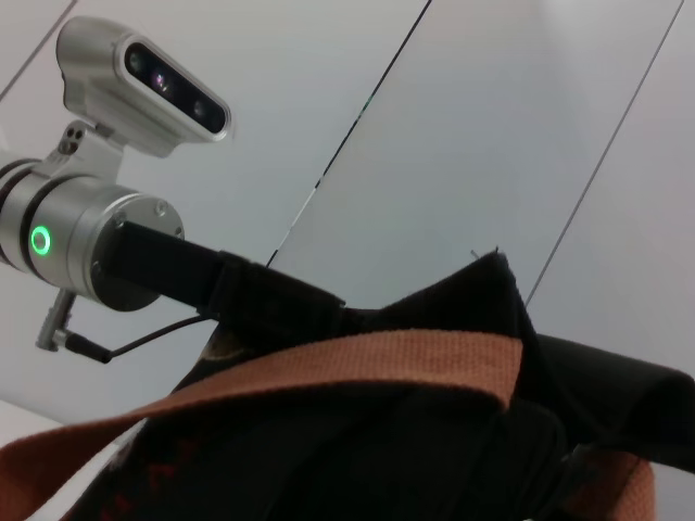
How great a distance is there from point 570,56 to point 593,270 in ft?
0.907

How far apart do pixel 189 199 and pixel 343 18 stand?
0.995 ft

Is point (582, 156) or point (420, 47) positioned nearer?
point (582, 156)

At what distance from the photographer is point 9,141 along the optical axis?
65.5cm

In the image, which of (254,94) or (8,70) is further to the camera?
(254,94)

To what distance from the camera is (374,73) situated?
882 mm

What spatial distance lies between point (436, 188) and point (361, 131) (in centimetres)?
14.3

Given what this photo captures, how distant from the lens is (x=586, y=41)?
2.552 feet

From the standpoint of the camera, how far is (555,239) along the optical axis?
68.9 cm

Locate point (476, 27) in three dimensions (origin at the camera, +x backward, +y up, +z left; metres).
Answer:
(-0.852, 0.302, -0.156)

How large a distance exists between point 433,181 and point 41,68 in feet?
1.417

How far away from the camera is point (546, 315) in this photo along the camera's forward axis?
659 mm

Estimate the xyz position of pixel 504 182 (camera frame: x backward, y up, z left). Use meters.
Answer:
(-0.740, 0.089, -0.168)

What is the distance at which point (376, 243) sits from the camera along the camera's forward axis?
0.775 meters

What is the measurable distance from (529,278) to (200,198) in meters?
0.393

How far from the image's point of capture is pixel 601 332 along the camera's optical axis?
63.0 centimetres

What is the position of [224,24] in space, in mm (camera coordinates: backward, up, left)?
(-759, 272, 149)

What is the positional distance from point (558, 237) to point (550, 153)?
0.104 meters

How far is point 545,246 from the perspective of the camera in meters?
0.689

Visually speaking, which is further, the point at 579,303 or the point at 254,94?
the point at 254,94

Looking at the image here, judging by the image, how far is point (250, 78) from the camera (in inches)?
31.13
